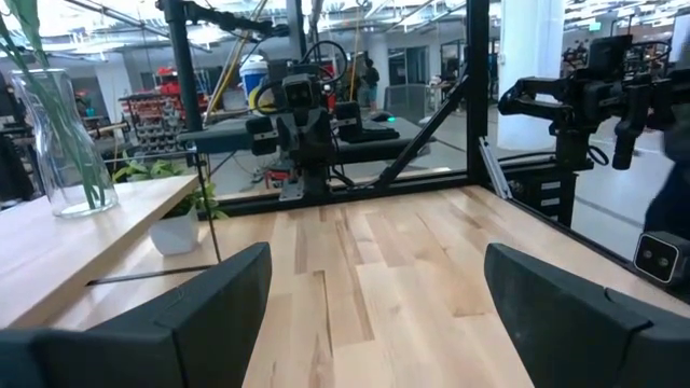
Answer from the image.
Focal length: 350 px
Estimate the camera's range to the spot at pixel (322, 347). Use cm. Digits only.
34.6

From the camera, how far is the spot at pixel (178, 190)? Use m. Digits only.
0.582

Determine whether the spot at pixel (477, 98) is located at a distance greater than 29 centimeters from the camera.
yes

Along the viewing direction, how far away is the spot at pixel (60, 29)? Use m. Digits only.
3.135

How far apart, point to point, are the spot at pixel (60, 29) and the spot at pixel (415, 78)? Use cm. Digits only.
331.3

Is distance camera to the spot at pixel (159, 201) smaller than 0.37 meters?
no

